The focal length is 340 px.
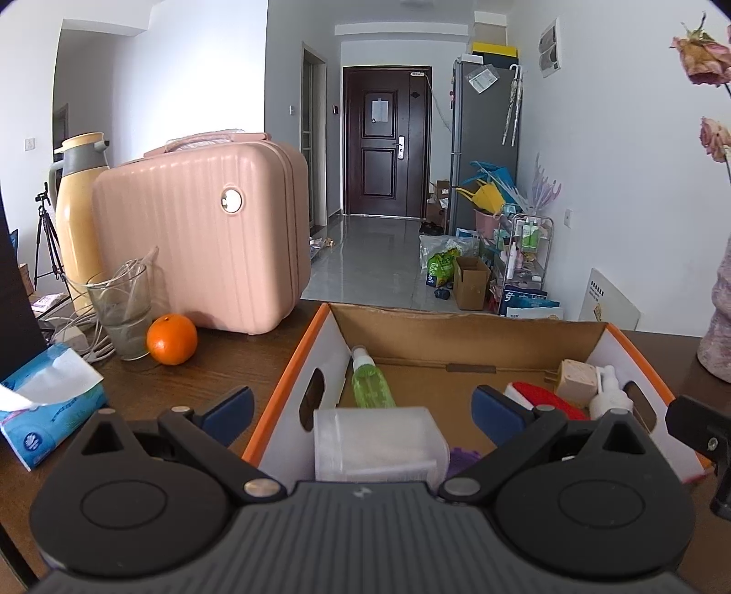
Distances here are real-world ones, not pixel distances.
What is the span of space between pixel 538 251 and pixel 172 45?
11.018 ft

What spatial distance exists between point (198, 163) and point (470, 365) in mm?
371

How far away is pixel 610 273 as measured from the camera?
106.5 centimetres

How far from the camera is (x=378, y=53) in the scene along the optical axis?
3597 mm

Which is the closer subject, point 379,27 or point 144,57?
point 144,57

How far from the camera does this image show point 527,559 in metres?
0.039

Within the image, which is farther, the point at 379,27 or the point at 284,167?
the point at 379,27

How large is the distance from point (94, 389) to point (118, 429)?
29.1 centimetres

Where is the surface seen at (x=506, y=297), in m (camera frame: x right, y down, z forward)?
(0.797, -0.042, 1.790)

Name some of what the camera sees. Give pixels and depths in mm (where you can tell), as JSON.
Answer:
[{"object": "box", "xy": [292, 365], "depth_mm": 255}, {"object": "purple scrap", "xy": [464, 458], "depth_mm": 229}, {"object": "tissue pack", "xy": [46, 402]}, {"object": "green bottle", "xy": [371, 381], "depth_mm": 303}, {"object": "clear tub", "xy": [378, 441]}]

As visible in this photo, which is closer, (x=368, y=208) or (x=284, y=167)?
(x=284, y=167)

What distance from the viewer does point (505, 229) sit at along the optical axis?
1.903 meters

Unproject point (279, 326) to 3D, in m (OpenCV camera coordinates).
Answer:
(-0.112, 0.029, 0.447)

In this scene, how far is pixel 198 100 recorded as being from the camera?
2222 mm

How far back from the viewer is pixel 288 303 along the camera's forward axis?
41.2cm

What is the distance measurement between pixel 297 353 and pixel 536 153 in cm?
237.8

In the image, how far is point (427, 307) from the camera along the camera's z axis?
2214 mm

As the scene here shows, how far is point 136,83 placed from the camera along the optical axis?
86.57 inches
